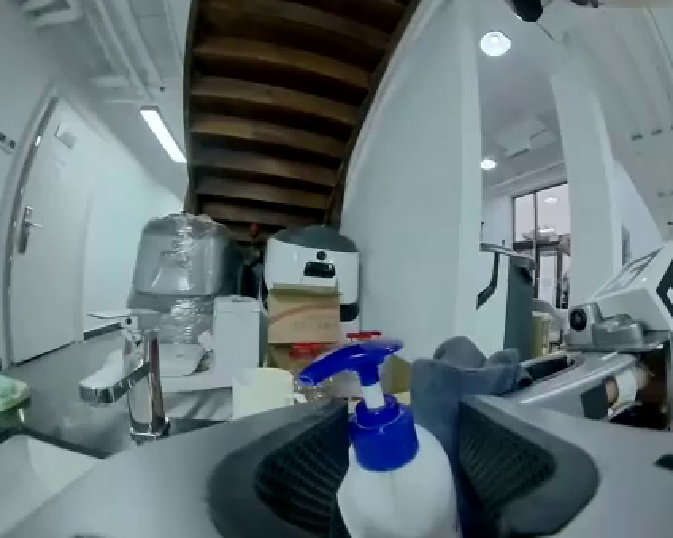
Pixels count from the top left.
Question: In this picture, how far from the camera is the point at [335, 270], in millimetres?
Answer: about 1297 millimetres

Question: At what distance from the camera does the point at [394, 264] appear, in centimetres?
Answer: about 115.8 centimetres

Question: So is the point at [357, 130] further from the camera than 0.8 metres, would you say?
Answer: yes

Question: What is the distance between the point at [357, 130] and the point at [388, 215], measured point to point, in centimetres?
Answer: about 79.8 centimetres

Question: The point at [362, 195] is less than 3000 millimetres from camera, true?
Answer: yes

